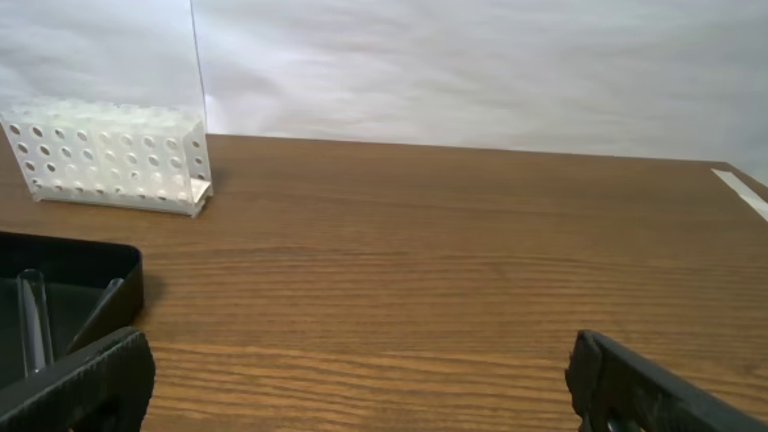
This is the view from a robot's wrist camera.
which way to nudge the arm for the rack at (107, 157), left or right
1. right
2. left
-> 2. left
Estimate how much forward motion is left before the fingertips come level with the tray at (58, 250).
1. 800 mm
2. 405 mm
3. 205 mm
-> 3. 205 mm
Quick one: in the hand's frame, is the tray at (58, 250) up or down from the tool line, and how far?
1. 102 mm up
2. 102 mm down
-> 2. 102 mm down
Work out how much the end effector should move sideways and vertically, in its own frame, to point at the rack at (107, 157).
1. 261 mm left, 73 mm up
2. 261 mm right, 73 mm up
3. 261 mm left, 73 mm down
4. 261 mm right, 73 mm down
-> 3. 261 mm left, 73 mm down
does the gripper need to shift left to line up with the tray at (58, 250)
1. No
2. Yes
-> 2. Yes
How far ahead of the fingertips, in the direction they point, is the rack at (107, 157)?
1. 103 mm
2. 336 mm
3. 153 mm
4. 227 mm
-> 2. 336 mm
